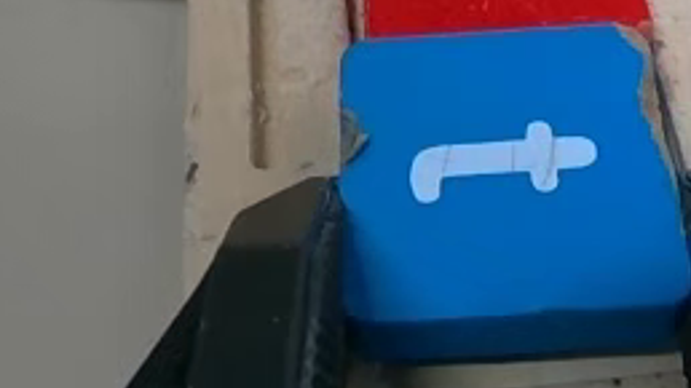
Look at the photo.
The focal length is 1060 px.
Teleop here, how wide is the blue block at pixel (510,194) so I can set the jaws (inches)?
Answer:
1.1
